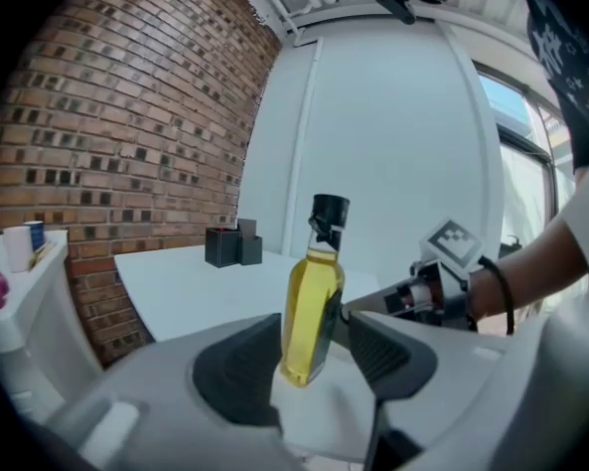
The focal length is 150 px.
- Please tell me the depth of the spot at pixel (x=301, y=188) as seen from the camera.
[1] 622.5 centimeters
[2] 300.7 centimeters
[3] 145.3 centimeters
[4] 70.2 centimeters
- 4
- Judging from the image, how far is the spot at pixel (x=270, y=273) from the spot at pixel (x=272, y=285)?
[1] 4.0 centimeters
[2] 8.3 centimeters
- 2
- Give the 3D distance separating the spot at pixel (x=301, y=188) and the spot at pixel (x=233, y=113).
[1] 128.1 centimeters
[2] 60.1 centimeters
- 2
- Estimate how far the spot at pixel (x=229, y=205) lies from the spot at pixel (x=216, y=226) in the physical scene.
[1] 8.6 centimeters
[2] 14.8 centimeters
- 2
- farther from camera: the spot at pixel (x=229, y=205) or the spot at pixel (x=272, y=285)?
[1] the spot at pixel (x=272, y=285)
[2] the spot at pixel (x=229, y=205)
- 2
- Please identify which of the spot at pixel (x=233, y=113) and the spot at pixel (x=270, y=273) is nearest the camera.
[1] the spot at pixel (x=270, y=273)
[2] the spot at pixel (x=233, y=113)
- 1
